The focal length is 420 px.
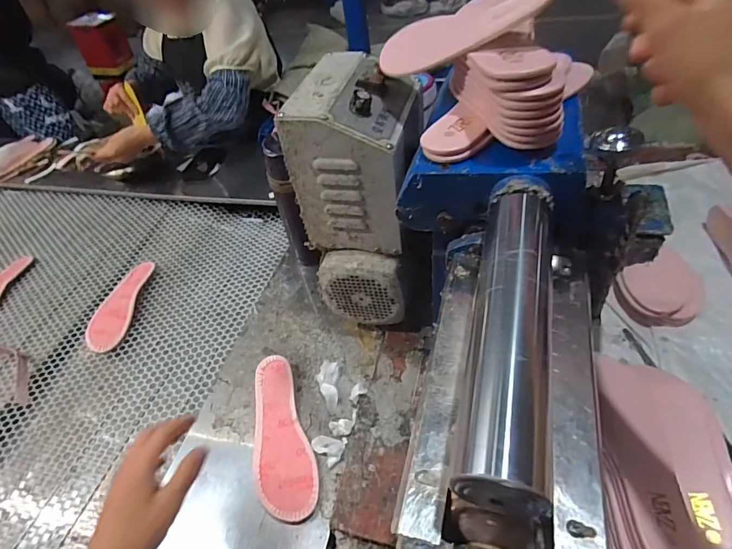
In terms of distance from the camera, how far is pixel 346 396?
0.645m

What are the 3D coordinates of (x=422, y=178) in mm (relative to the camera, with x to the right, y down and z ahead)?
(56, -96, 419)

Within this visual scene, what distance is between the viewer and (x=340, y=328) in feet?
2.384

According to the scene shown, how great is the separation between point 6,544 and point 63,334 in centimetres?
37.0

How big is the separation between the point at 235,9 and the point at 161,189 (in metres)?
0.512

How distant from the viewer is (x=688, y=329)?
0.614 meters

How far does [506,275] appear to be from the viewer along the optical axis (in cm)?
32.0

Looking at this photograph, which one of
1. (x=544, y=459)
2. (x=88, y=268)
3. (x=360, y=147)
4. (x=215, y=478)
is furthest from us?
(x=88, y=268)

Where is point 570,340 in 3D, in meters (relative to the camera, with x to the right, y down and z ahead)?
(0.171, 0.056, 0.351)

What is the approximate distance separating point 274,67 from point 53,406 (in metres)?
1.006

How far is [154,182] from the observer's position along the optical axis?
1182mm

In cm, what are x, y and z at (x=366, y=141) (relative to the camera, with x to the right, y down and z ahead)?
(0.0, -14.9, 47.2)

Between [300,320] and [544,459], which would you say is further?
[300,320]

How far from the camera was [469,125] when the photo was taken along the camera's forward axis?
43.4 centimetres

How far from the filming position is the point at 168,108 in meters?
0.997

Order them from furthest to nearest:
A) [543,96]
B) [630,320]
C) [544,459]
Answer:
[630,320] → [543,96] → [544,459]

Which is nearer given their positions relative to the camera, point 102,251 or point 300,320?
point 300,320

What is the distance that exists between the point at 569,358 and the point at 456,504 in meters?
0.148

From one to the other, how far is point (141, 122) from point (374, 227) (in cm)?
87.4

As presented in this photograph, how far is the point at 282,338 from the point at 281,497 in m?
0.257

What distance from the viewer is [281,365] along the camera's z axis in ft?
2.147

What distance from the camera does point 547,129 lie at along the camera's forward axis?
0.365 meters
